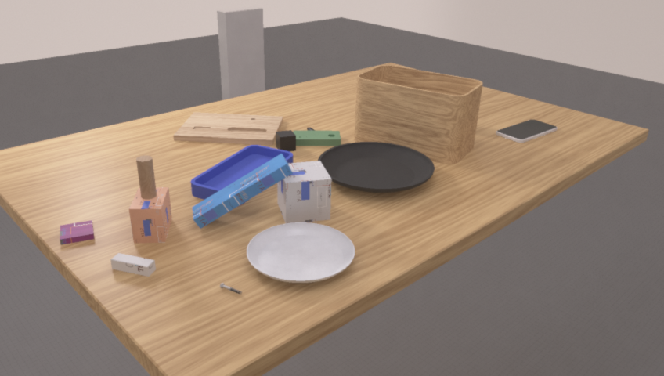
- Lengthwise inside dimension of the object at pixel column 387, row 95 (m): 0.222
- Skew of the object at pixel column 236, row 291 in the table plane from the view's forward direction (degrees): 62
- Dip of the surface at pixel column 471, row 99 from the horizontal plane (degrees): 90
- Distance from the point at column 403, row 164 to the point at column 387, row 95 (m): 0.139
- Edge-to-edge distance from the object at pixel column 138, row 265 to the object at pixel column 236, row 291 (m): 0.098
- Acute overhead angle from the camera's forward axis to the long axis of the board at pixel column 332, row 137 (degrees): 86
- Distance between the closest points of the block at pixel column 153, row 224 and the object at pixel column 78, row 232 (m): 0.058
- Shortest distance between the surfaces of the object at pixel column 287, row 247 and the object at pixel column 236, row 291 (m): 0.037
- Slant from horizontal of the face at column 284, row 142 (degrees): 90
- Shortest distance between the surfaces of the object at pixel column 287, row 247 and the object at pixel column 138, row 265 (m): 0.120
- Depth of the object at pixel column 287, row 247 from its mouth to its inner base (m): 0.013
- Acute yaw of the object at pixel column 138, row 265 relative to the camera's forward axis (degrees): 75
